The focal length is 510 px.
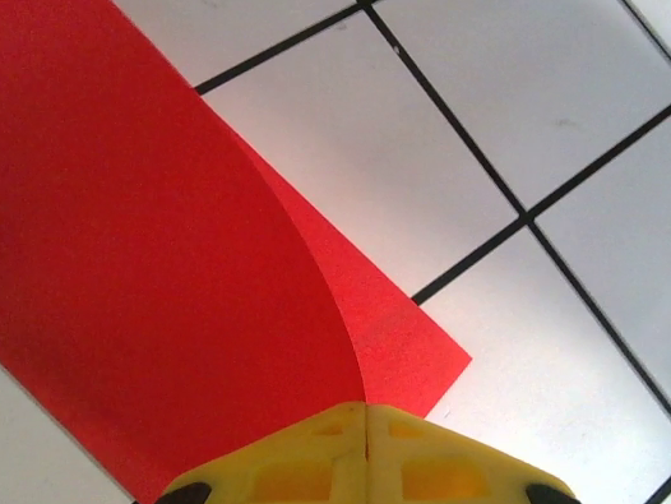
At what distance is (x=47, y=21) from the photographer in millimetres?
167

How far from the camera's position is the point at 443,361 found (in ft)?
0.54

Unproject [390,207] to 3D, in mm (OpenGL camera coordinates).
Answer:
(19, 15, -172)

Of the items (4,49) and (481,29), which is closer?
(4,49)

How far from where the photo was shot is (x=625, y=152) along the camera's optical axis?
19.0 cm

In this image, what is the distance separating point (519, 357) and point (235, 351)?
9.3 centimetres

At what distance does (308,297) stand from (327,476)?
9.1 cm

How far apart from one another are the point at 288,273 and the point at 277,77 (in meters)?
0.07

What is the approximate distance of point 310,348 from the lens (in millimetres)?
156

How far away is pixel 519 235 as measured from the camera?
0.579ft

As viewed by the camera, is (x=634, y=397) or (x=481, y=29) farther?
(x=481, y=29)

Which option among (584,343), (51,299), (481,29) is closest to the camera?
(51,299)

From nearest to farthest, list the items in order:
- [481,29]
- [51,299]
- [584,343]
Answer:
[51,299], [584,343], [481,29]

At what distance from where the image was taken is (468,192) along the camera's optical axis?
0.18 meters

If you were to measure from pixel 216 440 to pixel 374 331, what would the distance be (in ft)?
0.19

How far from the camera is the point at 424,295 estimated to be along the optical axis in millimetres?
167

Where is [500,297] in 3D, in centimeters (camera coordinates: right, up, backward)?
(5.6, -1.6, -17.1)

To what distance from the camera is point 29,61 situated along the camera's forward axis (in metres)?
0.16

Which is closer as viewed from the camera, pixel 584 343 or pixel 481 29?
pixel 584 343

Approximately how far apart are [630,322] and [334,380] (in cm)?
10.8

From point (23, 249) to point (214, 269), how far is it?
2.21 inches

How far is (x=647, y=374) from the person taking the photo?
17.2 centimetres

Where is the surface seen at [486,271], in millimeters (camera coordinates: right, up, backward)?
(52, -7, -172)
